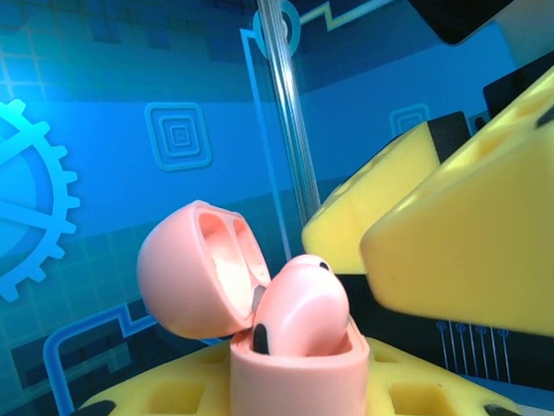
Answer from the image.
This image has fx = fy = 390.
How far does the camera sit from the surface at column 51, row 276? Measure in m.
0.516 m
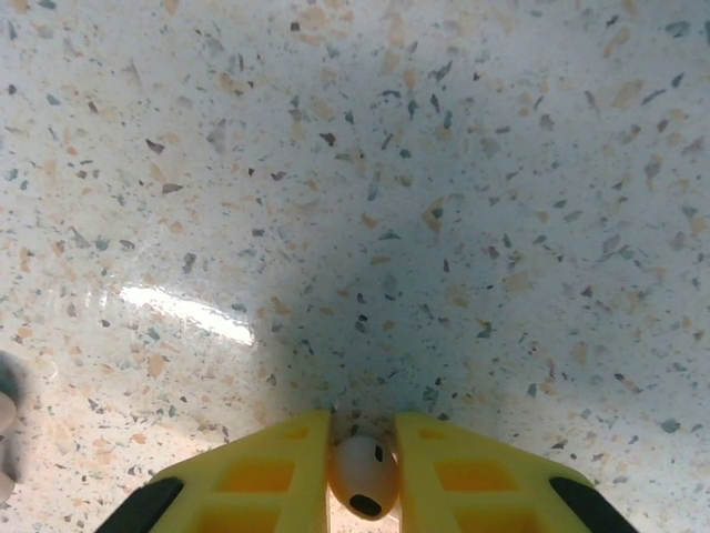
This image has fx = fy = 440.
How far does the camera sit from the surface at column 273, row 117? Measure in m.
0.074 m
